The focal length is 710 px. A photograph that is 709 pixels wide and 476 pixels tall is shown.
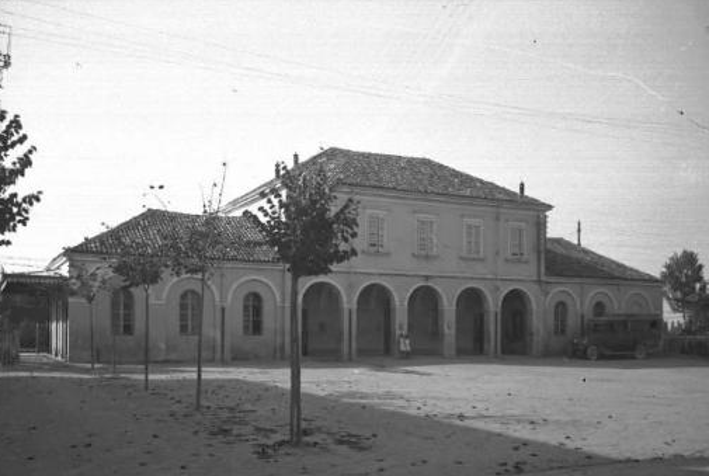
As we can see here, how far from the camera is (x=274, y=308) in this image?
29.5m

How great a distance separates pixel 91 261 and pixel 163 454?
19500mm

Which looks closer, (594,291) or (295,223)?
(295,223)

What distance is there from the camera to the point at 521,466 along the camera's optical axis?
25.6ft

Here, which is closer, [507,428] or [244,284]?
[507,428]

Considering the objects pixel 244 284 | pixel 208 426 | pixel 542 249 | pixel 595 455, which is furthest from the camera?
pixel 542 249

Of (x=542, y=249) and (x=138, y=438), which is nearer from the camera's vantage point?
(x=138, y=438)

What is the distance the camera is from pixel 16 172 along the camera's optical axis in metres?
10.6

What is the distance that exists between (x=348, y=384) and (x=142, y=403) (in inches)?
261

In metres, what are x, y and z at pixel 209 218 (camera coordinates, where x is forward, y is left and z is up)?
(15.16, 3.10, 0.42)

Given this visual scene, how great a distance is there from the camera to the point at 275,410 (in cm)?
1265

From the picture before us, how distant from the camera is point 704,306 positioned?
114ft

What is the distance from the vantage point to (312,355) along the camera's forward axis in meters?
32.3

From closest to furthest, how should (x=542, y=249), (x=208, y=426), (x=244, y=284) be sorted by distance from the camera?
(x=208, y=426), (x=244, y=284), (x=542, y=249)

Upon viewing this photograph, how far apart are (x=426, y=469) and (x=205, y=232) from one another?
8.85 metres

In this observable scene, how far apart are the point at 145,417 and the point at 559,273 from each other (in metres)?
28.9

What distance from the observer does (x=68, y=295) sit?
25.7 m

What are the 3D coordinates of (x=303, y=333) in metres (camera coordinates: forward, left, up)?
(32.00, 2.28, -4.30)

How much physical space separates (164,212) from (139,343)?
20.4ft

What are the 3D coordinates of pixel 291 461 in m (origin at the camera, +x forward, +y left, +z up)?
(7.92, 0.70, -2.49)

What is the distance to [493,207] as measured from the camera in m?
34.3

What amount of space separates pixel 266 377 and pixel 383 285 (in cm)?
1180

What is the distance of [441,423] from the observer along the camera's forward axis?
447 inches
